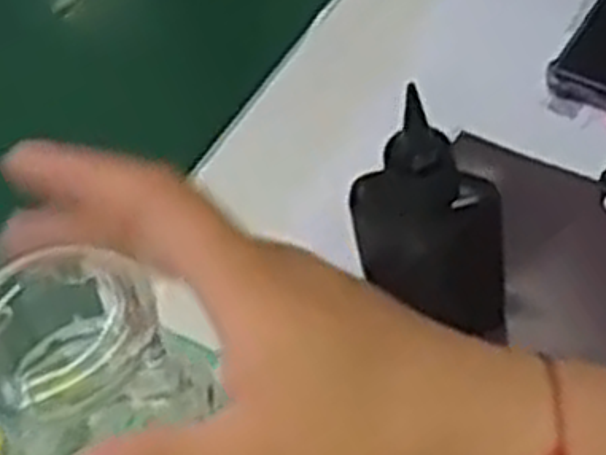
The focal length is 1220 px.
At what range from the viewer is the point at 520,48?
598 millimetres

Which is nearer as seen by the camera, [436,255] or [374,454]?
[374,454]

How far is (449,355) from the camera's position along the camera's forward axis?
0.33 metres

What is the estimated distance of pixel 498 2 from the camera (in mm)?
622

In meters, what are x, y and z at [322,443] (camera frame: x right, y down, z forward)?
(0.005, 0.055, 0.315)

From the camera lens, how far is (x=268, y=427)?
0.31 meters

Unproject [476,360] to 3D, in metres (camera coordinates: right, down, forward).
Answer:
(0.048, 0.036, 0.333)

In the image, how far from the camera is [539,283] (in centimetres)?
56.3

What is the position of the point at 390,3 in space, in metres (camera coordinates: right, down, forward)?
(0.045, -0.115, 0.623)

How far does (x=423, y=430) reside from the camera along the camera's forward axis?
318 mm

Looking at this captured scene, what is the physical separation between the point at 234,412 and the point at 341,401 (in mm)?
27

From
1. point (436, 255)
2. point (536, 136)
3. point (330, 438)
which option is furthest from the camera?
point (536, 136)

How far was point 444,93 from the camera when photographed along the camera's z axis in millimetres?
587

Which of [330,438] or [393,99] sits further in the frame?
[393,99]

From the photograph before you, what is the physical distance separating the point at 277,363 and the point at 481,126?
0.931ft

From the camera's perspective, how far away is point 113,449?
0.32 metres

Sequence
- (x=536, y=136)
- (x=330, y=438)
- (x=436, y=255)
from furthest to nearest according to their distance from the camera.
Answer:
(x=536, y=136) > (x=436, y=255) > (x=330, y=438)

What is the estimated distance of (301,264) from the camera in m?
0.34

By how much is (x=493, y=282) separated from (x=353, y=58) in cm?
16.4

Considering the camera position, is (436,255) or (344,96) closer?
(436,255)

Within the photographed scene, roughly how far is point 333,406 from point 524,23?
1.136 feet

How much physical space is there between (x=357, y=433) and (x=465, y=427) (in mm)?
29
